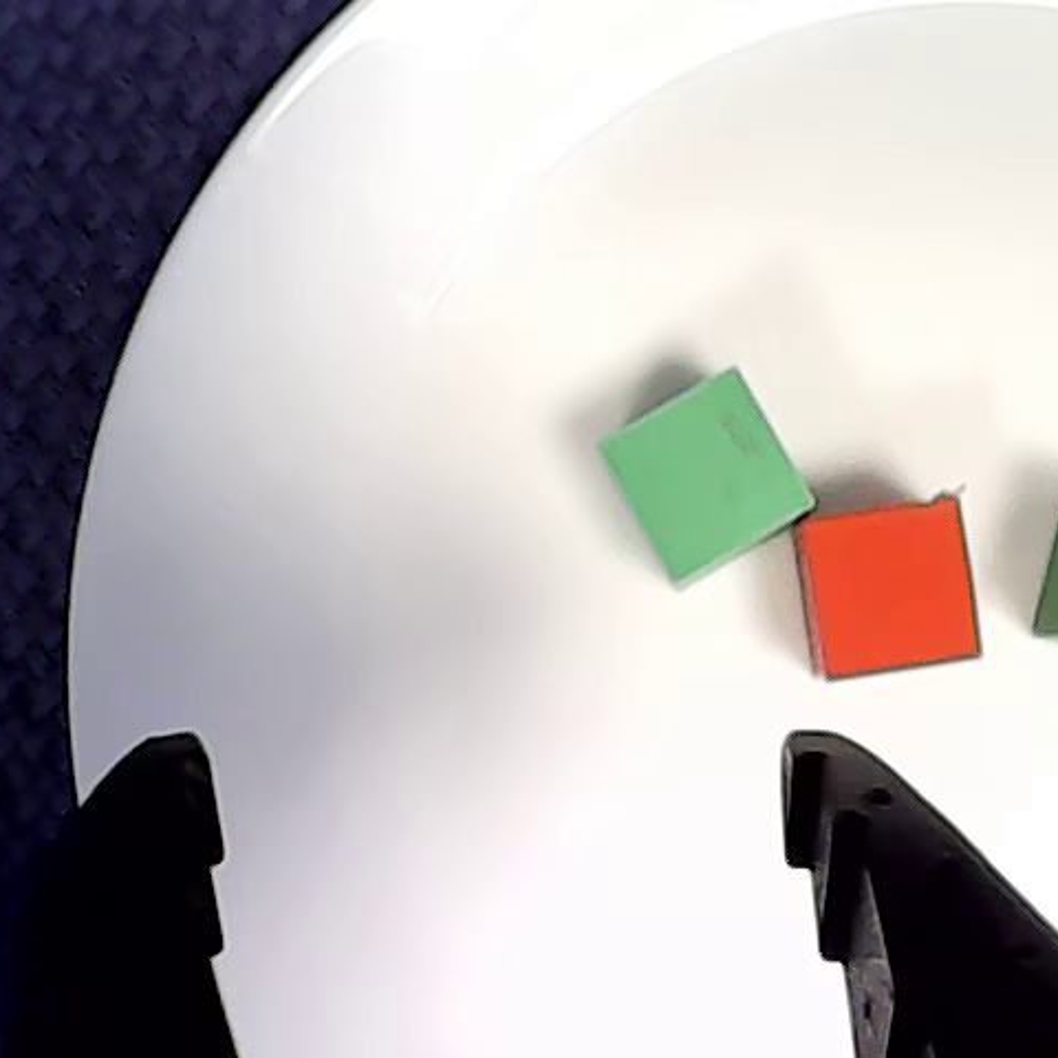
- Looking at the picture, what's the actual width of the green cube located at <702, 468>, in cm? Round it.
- About 2 centimeters.
